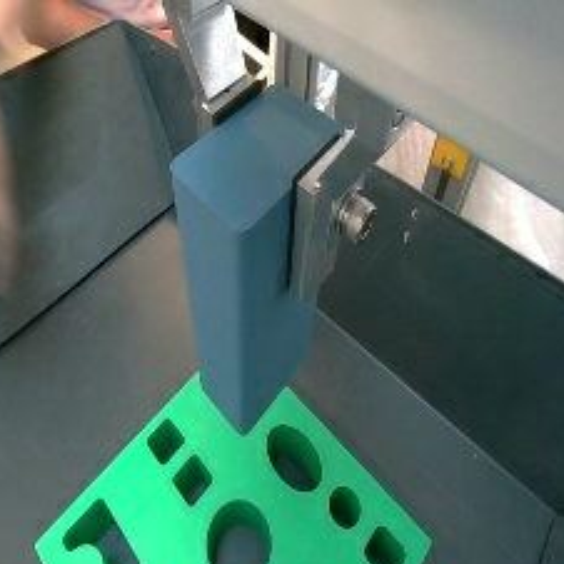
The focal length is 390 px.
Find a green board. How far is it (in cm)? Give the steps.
Position in the image: (325, 550)
Edges: (71, 507), (400, 507)
Apparent size = 400 - 71 = 329 px
True size ~ 27.6 cm
Depth = focal length * true size / apparent size = 390 * 27.6 / 329 = 32.7 cm
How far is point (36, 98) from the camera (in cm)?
49.0
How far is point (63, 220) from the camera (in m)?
0.500
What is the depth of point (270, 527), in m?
0.317
